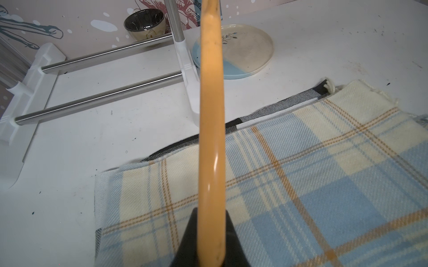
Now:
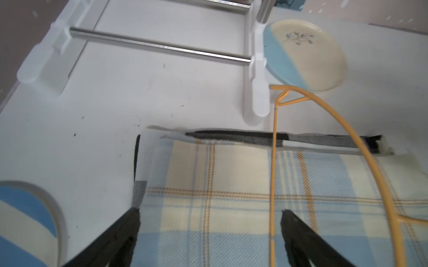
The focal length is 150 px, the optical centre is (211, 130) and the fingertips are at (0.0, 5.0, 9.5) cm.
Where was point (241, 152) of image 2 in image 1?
[193, 152]
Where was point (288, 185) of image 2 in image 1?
[251, 161]
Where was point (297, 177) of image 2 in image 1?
[258, 149]
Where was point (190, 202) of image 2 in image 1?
[151, 226]
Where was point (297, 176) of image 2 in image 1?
[258, 148]
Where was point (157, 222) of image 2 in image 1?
[119, 264]
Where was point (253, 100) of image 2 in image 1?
[190, 103]
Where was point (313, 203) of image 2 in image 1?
[282, 167]
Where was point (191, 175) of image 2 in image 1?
[146, 197]
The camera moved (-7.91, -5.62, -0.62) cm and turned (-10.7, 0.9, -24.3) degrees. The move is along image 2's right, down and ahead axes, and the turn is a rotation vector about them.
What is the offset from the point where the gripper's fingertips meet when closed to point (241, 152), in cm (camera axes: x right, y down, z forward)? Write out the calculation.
Same point in image 1: (193, 152)
Lens distortion: small
With the camera's turn undone = (193, 152) rotated by (10.7, -0.9, 24.3) degrees = (189, 115)
Disparity in x = 189 - 241 = -52 px
Pixels from centre = 189 - 211 = -22 px
Depth = (focal length × move right - pixels from centre × move ahead) / disparity = (150 × (-7.91) - (-22) × (-0.62)) / (-52) = (-1186.5 - 13.64) / (-52) = -1200.14 / (-52) = 23.1 cm
Right of the camera ≈ 4.6 cm
Down from the camera ≈ 3.2 cm
From the fingertips = (right, down, depth) - fingertips = (4.6, 3.2, 23.1) - (0.0, 5.0, 9.5) = (4.6, -1.8, 13.6) cm
If I closed now, would that point be between the fingertips? no
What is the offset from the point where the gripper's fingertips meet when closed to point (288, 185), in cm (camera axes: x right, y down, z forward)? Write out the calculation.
Same point in image 1: (251, 161)
Lens distortion: small
With the camera's turn undone = (251, 161) rotated by (10.7, -0.9, 24.3) degrees = (237, 146)
Disparity in x = 237 - 288 = -51 px
Pixels from centre = 237 - 211 = 26 px
Depth = (focal length × move right - pixels from centre × move ahead) / disparity = (150 × (-7.91) - 26 × (-0.62)) / (-51) = (-1186.5 - (-16.12)) / (-51) = -1170.38 / (-51) = 22.9 cm
Right of the camera ≈ 11.7 cm
Down from the camera ≈ 7.9 cm
From the fingertips = (right, down, depth) - fingertips = (11.7, 7.9, 22.9) - (0.0, 5.0, 9.5) = (11.7, 2.9, 13.4) cm
If I closed now, would that point be between the fingertips? no
